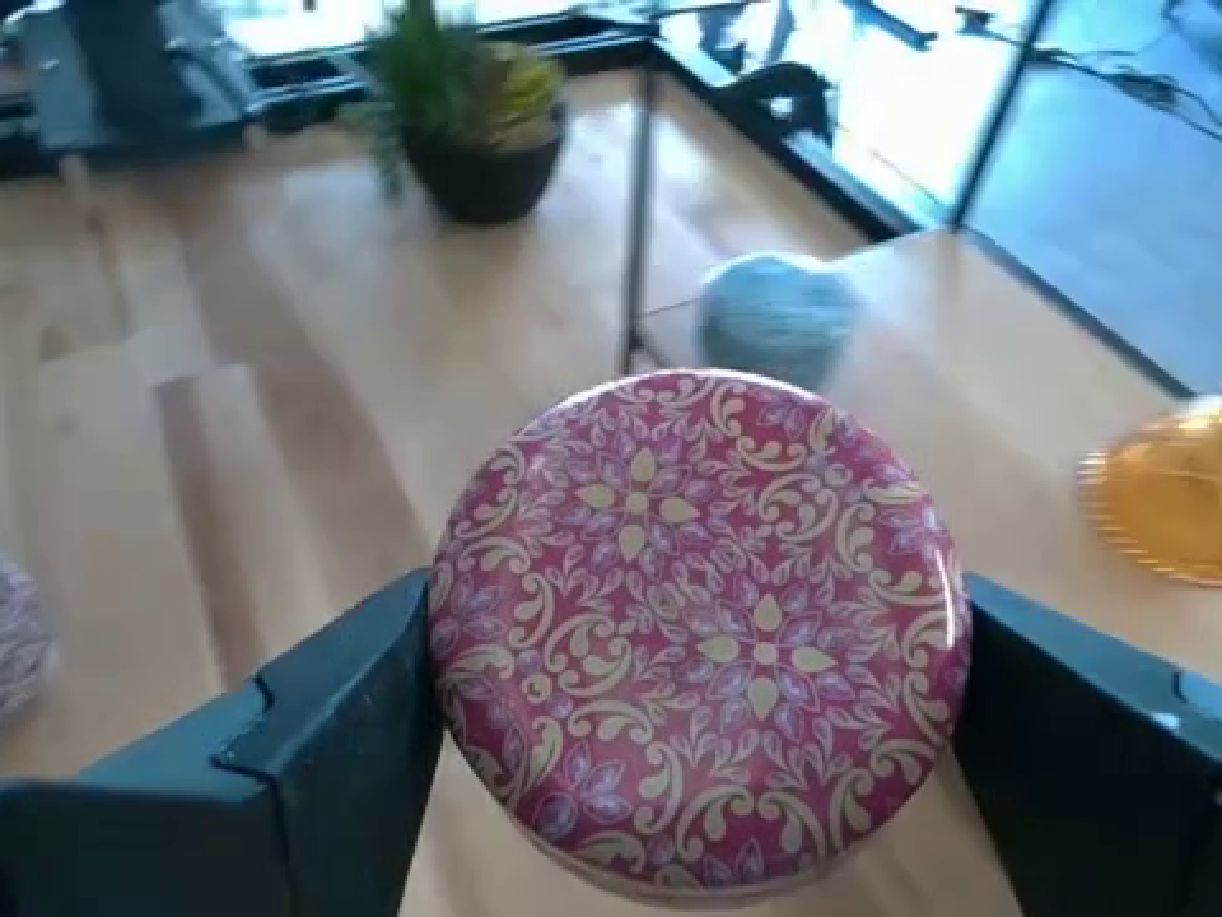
1. Ignore everything else; how wide is the pink round holder?
About 5.8 cm
2. the depth at the pink round holder?
About 8.8 cm
